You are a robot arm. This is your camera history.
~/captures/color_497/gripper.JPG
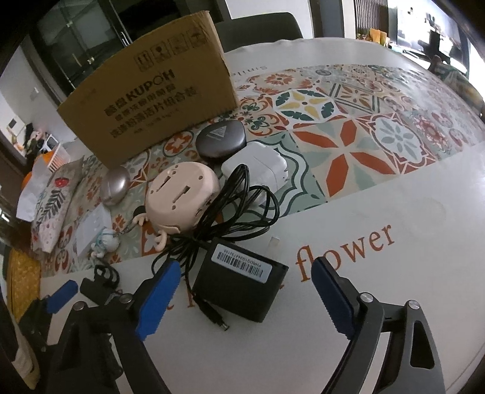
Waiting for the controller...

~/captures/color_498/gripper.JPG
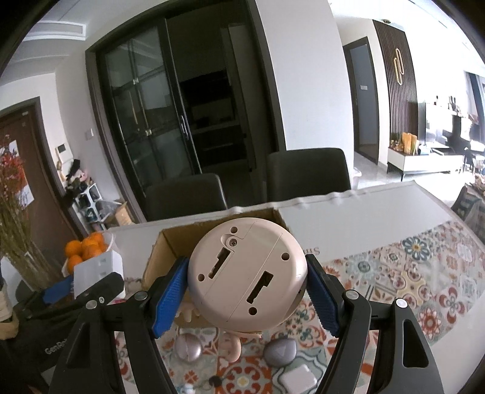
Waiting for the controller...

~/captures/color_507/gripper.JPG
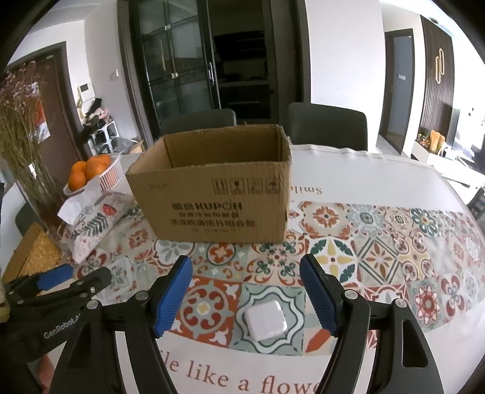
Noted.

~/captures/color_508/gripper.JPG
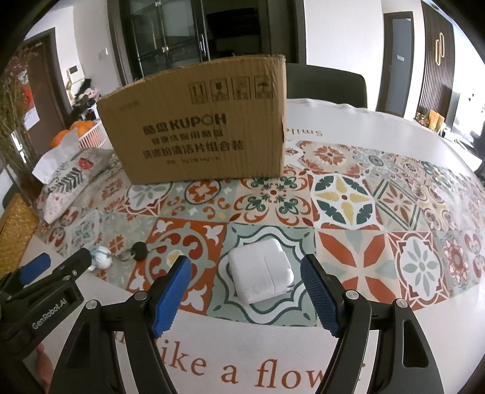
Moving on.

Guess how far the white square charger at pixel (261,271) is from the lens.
131 millimetres
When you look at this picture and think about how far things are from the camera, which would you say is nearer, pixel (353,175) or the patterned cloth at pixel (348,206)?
the patterned cloth at pixel (348,206)
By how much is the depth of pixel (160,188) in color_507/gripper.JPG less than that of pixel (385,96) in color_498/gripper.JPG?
1415 millimetres
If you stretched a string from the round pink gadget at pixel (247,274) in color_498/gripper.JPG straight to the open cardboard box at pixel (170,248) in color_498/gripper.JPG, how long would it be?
316 millimetres
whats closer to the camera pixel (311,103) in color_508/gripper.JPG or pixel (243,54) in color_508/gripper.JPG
pixel (311,103) in color_508/gripper.JPG
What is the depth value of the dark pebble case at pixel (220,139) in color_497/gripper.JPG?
177 millimetres
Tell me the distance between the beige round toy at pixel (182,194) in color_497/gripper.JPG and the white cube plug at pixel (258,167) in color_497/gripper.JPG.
64 millimetres
